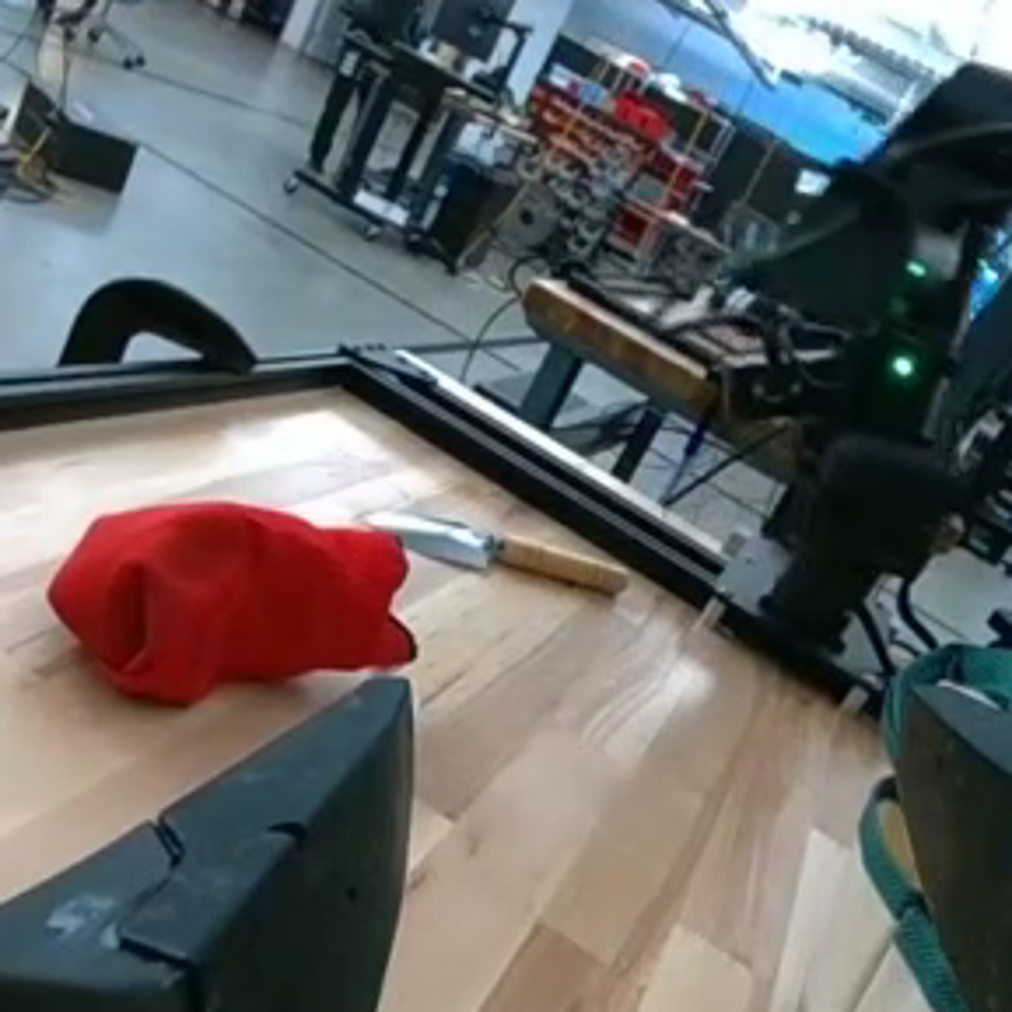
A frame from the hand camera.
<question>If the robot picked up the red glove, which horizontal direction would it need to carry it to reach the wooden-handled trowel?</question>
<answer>Right</answer>
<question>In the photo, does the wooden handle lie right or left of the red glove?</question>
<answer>Right</answer>
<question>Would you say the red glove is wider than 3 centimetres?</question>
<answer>Yes</answer>
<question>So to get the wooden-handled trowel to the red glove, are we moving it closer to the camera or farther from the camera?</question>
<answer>Closer</answer>
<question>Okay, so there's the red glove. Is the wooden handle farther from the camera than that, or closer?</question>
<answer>Farther</answer>
